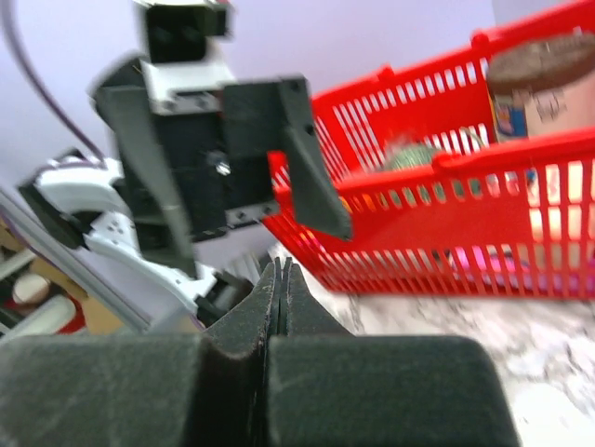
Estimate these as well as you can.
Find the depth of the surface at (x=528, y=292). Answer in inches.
Roughly 17.0 in.
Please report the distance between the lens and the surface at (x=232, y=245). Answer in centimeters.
Roughly 84.4 cm.
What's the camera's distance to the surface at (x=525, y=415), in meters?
Roughly 0.359 m.
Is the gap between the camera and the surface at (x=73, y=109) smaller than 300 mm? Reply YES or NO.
NO.
